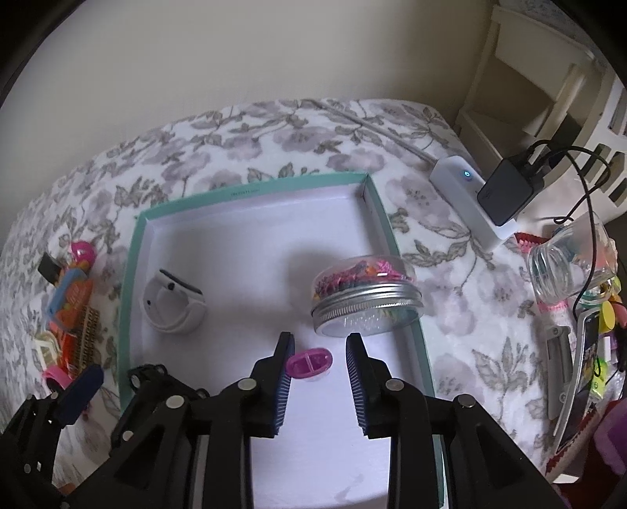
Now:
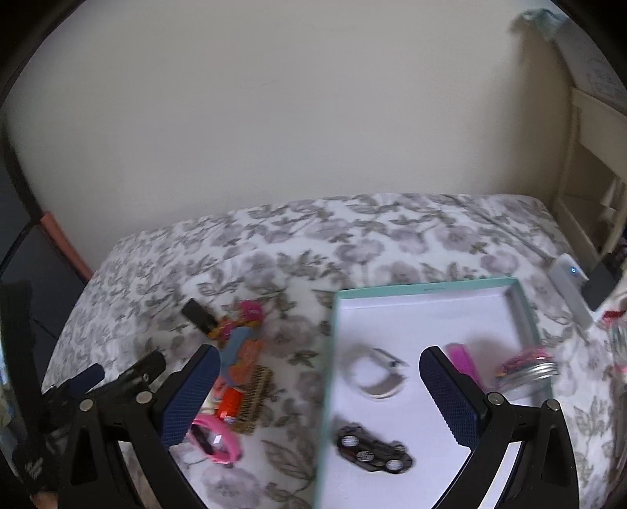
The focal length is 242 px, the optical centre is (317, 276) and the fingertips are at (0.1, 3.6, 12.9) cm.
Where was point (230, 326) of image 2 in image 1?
[67, 272]
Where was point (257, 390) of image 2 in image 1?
[83, 333]
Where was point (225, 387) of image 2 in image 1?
[64, 334]
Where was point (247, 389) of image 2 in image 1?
[78, 333]
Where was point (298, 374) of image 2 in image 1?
[115, 309]
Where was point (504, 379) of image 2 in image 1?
[317, 303]
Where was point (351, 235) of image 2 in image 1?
[183, 153]
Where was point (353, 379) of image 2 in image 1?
[150, 310]
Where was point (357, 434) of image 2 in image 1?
[148, 373]
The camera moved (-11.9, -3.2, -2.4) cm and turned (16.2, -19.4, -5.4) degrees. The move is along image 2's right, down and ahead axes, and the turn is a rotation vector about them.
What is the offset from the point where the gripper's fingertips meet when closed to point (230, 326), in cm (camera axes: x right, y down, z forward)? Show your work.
Match in image 1: (67, 272)
Lens distortion: too large to triangulate
Depth by eye ~ 27.8 cm
Right of the camera ~ -10.7 cm
Down from the camera ~ 6.2 cm
Offset = (right, down, depth) - fingertips = (-10.7, 6.2, 27.8) - (0.1, 3.6, 12.9) = (-10.8, 2.6, 14.9) cm
Would the fingertips close on that exact spot? no
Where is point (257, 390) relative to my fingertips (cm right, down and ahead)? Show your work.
Match in image 1: (83, 333)
Lens distortion: too large to triangulate
Depth by eye ~ 22.4 cm
Right of the camera ~ -6.3 cm
Down from the camera ~ 11.8 cm
Offset = (right, down, depth) - fingertips = (-6.3, 11.8, 22.4) - (0.1, 3.6, 12.9) = (-6.4, 8.2, 9.5) cm
Would the fingertips close on that exact spot? no
